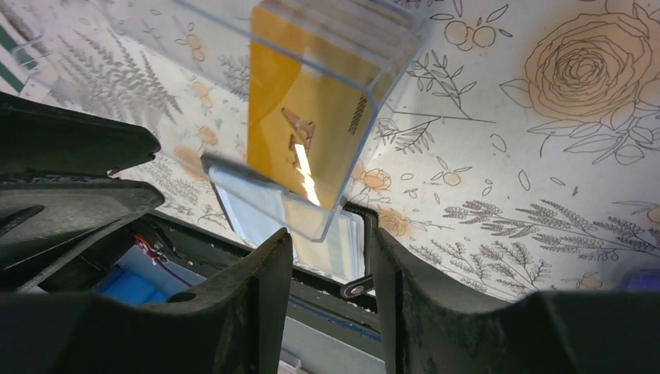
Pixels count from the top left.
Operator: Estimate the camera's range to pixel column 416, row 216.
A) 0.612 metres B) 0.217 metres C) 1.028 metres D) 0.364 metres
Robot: B
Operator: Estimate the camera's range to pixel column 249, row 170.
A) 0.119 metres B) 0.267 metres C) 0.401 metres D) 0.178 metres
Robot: B
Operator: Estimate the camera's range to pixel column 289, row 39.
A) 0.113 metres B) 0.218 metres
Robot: A
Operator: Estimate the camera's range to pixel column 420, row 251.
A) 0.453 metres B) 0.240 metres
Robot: B
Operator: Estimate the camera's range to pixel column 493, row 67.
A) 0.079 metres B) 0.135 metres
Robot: B
